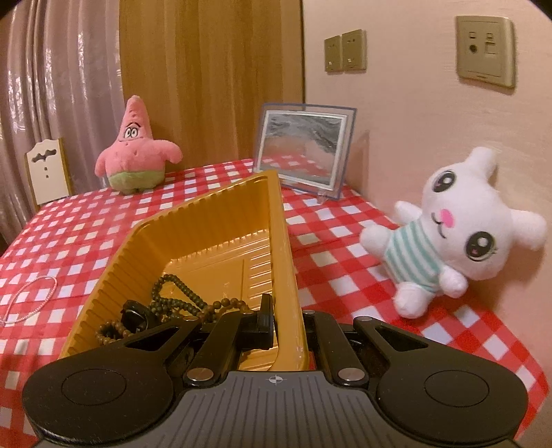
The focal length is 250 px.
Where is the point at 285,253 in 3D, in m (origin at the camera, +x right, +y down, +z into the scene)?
(0.006, 0.008, 0.142)

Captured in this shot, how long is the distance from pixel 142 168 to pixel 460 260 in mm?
618

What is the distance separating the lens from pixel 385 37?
296 mm

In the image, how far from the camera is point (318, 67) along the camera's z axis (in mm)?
541

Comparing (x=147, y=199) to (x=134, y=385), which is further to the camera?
(x=147, y=199)

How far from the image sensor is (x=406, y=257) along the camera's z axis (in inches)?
9.21

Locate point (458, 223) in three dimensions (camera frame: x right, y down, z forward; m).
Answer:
(0.160, -0.013, 0.182)

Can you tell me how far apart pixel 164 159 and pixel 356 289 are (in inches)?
20.73

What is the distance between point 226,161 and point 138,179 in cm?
26.2

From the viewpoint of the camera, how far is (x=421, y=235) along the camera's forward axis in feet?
0.729

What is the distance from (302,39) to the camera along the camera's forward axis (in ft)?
1.858

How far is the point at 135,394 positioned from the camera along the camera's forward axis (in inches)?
1.71

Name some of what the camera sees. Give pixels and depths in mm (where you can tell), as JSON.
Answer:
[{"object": "pale necklace", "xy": [51, 286]}, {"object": "pink star plush", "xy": [138, 155], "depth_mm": 516}, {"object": "white plush", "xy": [458, 227], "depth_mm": 182}, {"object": "yellow tray", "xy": [283, 241], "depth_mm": 152}]

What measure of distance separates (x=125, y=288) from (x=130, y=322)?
0.051 meters

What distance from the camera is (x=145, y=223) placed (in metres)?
0.269

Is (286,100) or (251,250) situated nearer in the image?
(251,250)

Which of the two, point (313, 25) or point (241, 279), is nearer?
point (241, 279)

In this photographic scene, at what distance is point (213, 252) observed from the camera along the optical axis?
0.933ft
